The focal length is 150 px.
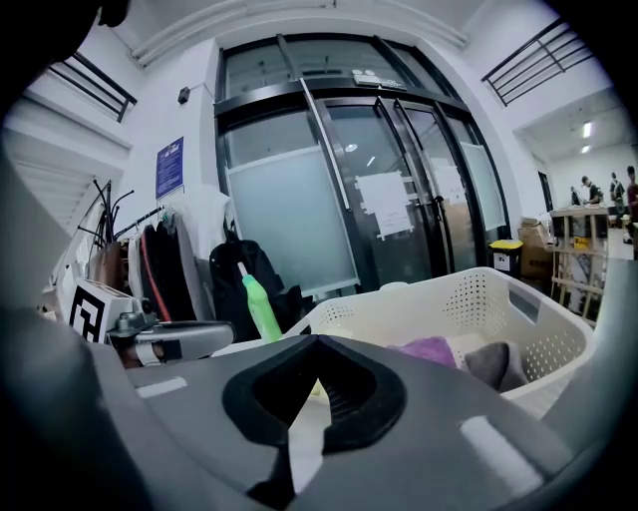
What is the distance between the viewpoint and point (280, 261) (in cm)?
123.9

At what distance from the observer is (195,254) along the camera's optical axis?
2.071 feet

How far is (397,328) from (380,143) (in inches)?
64.04

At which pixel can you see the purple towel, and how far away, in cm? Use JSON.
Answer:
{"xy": [428, 349], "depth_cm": 18.9}

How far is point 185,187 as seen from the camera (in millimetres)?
781

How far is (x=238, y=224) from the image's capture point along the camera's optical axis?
3.890ft

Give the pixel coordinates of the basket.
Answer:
(479, 294)

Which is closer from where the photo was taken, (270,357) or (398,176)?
(270,357)

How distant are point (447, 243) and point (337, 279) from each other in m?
1.180

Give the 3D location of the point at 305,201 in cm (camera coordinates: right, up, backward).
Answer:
(-11.0, 48.8, -121.5)

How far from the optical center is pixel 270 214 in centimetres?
119.9

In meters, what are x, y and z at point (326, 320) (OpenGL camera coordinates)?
(0.018, -0.145, -0.340)

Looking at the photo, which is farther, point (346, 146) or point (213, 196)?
point (346, 146)

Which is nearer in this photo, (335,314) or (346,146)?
(335,314)

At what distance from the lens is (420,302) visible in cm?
26.4

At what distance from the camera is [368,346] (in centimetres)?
8.4

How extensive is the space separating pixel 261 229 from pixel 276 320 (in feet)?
3.271

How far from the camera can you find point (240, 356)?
2.53 inches

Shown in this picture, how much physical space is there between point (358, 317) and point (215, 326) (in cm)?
28.5
